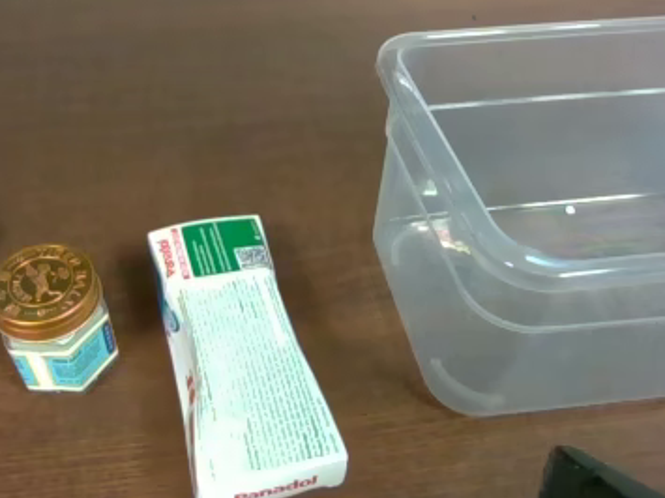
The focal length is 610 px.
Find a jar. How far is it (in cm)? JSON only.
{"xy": [49, 313], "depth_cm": 21.5}
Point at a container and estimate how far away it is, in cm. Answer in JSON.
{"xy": [611, 242], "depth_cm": 30.6}
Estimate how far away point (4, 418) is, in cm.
24.3
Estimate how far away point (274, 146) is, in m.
0.360
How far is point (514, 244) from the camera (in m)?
0.173
